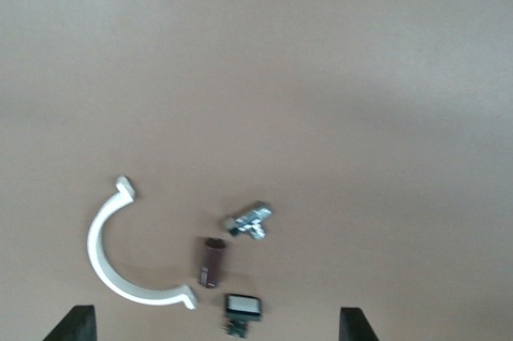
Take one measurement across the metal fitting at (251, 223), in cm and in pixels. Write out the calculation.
Real span ≈ 5.7 cm
Opposite edges: (232, 234), (272, 213)
Apparent span = √((272 - 232)² + (234 - 213)²) = 45 px
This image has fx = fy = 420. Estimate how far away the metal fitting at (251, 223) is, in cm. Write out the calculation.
Distance from the camera = focal length · real span / apparent span = 420 · 5.7 / 45 = 53.2 cm
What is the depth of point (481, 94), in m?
0.514
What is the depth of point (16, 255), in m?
0.547
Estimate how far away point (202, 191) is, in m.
0.533
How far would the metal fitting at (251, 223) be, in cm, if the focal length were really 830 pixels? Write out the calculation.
Distance from the camera = focal length · real span / apparent span = 830 · 5.7 / 45 = 105.1 cm
